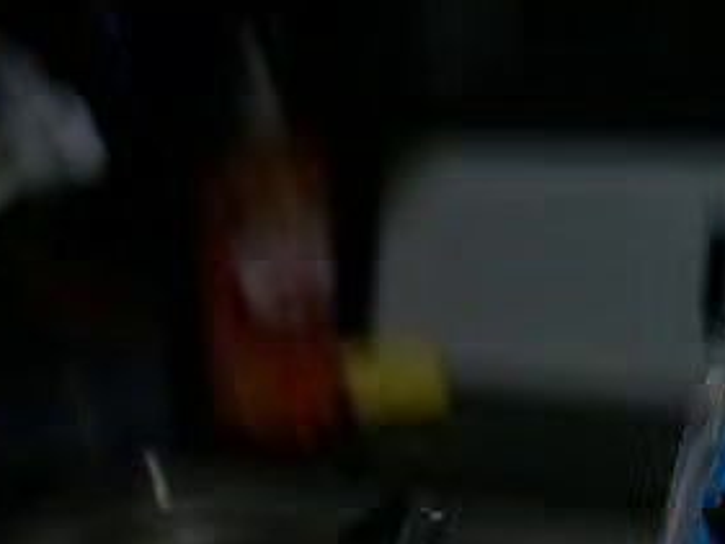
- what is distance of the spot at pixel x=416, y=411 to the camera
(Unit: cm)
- About 75.6 centimeters
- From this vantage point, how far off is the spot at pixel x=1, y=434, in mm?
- About 645 millimeters
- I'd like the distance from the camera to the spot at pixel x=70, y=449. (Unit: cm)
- About 66.2 centimeters
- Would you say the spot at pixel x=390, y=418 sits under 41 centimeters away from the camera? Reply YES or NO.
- NO
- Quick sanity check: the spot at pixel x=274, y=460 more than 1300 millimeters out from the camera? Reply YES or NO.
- NO
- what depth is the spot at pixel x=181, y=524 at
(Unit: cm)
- About 65.7 centimeters
